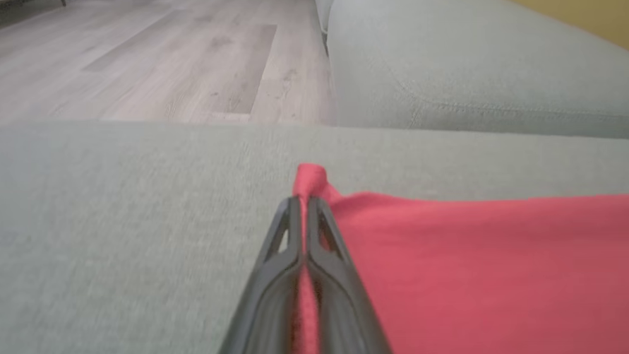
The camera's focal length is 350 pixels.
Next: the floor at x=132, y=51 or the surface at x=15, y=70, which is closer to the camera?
The surface at x=15, y=70.
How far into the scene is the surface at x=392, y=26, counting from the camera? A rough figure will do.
0.7 m.
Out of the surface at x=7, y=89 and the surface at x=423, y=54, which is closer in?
The surface at x=423, y=54.
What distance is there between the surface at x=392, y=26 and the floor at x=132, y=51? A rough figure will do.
1.3 m.
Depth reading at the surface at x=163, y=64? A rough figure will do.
1.4 m.
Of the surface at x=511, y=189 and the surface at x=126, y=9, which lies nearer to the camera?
The surface at x=511, y=189.
